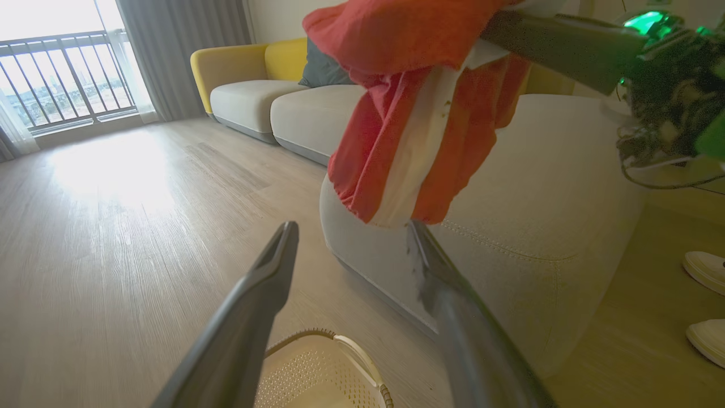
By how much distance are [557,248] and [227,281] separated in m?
0.81

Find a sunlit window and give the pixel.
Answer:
[63, 63]

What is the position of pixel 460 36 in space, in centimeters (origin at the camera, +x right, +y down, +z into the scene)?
(4.0, -6.4, 11.0)

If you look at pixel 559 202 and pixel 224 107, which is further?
pixel 224 107

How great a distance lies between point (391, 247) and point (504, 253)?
20.8 cm

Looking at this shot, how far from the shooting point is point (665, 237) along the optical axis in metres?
0.85

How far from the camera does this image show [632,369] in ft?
1.74

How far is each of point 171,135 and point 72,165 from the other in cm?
70.5

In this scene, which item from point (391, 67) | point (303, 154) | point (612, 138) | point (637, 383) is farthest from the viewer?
point (303, 154)

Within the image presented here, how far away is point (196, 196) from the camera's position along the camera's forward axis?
1315 mm

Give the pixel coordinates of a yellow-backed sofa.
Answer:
[249,91]

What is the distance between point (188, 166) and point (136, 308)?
1.13 meters

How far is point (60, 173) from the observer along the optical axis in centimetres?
177.1

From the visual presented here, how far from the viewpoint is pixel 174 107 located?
115.39 inches

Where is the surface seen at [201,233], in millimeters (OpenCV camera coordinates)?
(-602, 140, 1048)

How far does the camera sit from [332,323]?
2.209 feet

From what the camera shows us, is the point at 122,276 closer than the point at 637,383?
No

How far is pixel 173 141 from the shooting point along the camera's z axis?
2.17 metres

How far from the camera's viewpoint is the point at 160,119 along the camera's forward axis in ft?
9.49
